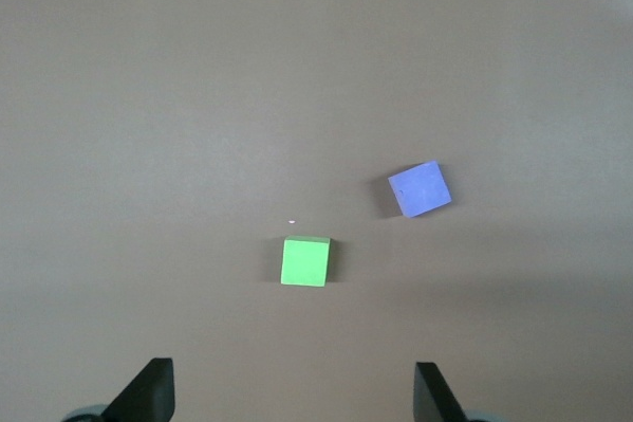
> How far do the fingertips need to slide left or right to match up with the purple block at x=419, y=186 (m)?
right 0.138 metres
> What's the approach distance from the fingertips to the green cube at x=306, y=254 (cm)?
approximately 38.6 centimetres
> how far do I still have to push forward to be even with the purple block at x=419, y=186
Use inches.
approximately 15.0 inches
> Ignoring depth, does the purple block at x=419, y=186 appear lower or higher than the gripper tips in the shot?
higher
